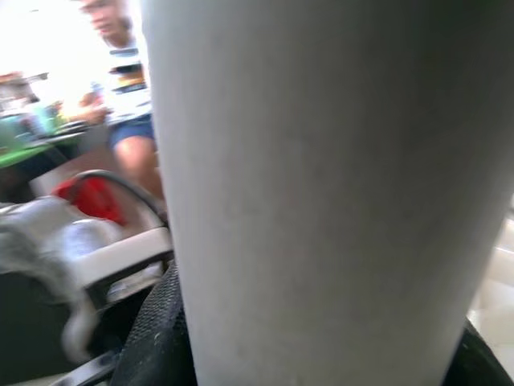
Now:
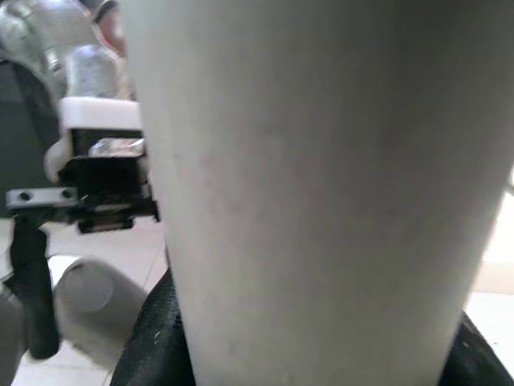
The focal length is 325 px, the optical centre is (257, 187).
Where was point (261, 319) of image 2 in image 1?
out of view
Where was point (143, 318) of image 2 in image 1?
on the gripper
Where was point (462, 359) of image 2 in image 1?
on the gripper
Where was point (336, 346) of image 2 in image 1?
out of view
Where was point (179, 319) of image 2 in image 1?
on the gripper
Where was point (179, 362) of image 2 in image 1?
on the gripper
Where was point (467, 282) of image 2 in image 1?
on the gripper
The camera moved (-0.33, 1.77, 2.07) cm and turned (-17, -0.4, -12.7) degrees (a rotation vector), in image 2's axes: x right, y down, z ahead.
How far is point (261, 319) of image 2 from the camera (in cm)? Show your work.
Match in image 1: out of view, so can't triangulate
Depth by eye: about 5.6 cm
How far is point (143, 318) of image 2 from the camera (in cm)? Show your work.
Match in image 1: it moves with the camera, so can't triangulate
Depth by eye: about 6.6 cm
